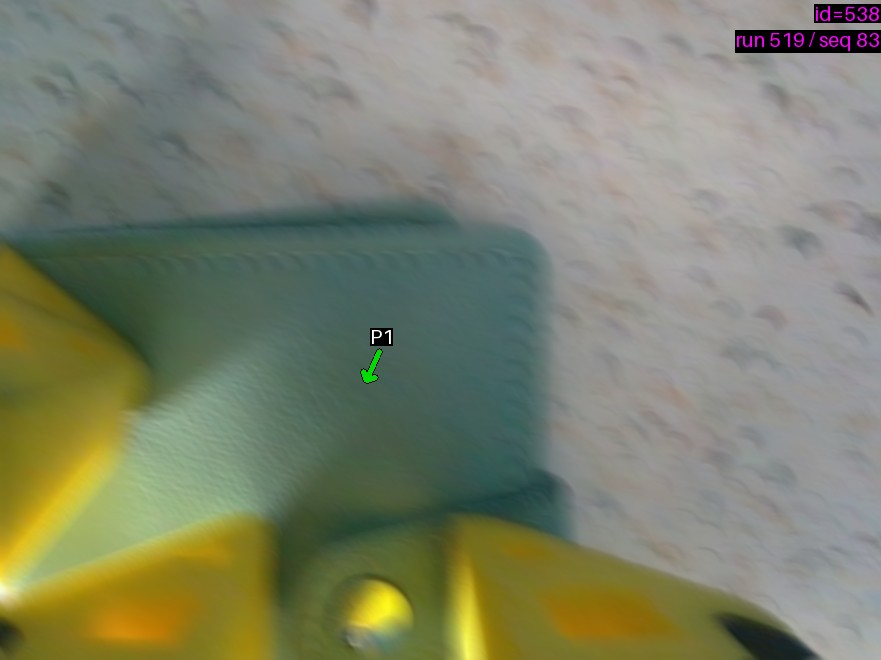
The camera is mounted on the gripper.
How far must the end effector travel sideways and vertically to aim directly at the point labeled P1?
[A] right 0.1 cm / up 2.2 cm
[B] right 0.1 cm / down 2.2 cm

[A] right 0.1 cm / up 2.2 cm

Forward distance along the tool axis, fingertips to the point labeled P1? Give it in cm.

0.9 cm.

